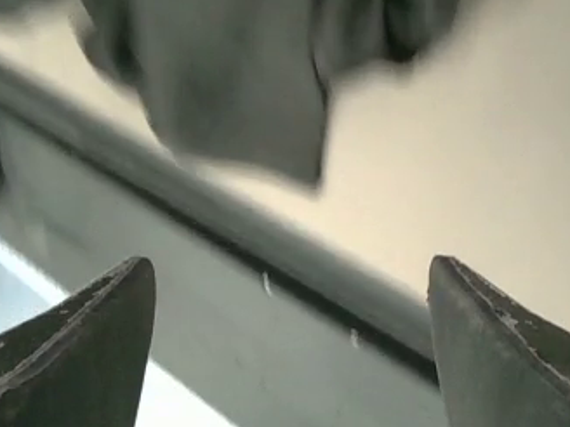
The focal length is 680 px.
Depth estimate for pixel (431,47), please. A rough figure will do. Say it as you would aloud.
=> Nine inches.
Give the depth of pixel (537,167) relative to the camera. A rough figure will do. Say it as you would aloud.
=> Nine inches.
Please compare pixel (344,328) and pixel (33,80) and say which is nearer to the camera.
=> Pixel (344,328).
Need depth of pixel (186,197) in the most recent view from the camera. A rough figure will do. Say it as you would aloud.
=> Fourteen inches.
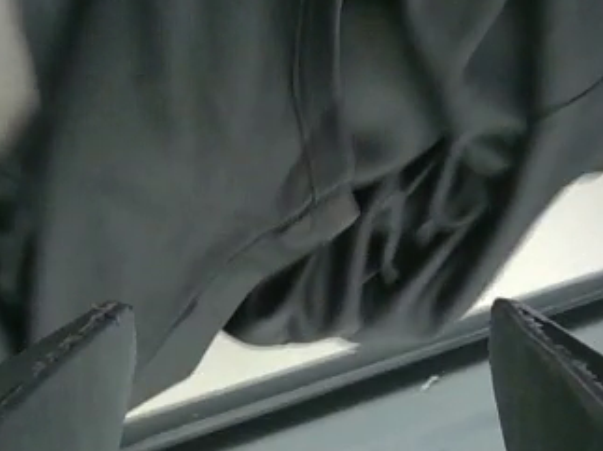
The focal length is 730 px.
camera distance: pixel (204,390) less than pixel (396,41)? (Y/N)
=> N.
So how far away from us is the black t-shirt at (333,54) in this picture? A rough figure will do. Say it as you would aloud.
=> Eight inches.
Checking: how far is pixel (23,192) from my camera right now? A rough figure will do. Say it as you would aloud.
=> Eight inches.
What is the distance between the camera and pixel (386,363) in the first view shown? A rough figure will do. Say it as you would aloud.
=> Twelve inches.
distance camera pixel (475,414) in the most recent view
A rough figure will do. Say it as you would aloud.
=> Sixteen inches.
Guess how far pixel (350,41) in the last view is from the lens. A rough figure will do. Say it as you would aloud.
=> Eight inches.
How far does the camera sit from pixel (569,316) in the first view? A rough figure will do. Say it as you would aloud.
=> Ten inches.
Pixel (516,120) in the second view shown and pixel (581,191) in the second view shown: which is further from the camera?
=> Pixel (581,191) in the second view shown.
